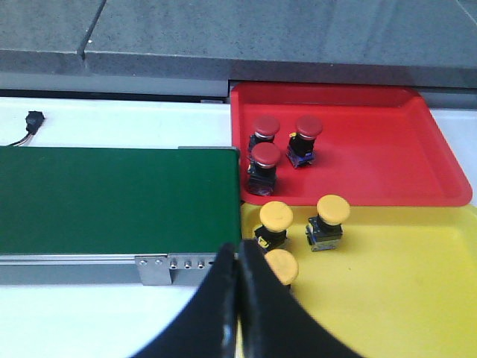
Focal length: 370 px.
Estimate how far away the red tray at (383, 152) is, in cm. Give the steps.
True size ≈ 31.9 cm
Edge pixels: (233, 143), (447, 145)
Apparent size = sqrt((447 - 233)^2 + (145 - 143)^2) = 214 px
Depth = focal length * true size / apparent size = 370 * 31.9 / 214 = 55.2 cm
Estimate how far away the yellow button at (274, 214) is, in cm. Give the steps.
True size ≈ 3.6 cm
Edge pixels: (264, 204), (287, 227)
Apparent size = sqrt((287 - 264)^2 + (227 - 204)^2) = 33 px
Depth = focal length * true size / apparent size = 370 * 3.6 / 33 = 40.4 cm
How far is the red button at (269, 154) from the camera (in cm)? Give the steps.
True size ≈ 3.7 cm
Edge pixels: (251, 154), (280, 154)
Apparent size = 280 - 251 = 29 px
Depth = focal length * true size / apparent size = 370 * 3.7 / 29 = 47.2 cm
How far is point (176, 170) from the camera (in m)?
0.447
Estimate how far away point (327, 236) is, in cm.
43.5
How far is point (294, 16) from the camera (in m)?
0.657
